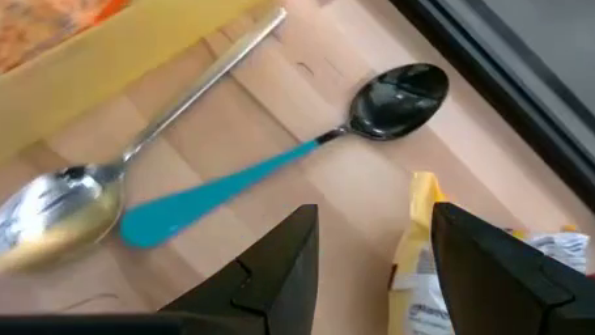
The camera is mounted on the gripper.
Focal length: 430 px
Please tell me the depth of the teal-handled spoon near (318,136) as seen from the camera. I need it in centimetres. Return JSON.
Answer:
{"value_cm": 25.3}
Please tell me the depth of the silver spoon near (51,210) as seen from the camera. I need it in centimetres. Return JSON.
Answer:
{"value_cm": 19.4}
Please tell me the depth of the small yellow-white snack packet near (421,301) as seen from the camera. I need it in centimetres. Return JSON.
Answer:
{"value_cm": 19.3}
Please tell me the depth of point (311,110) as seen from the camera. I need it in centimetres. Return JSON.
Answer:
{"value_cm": 26.0}
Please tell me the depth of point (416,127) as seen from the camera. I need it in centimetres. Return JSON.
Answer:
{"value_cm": 26.2}
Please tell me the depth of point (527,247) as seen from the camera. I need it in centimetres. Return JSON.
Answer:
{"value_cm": 7.5}
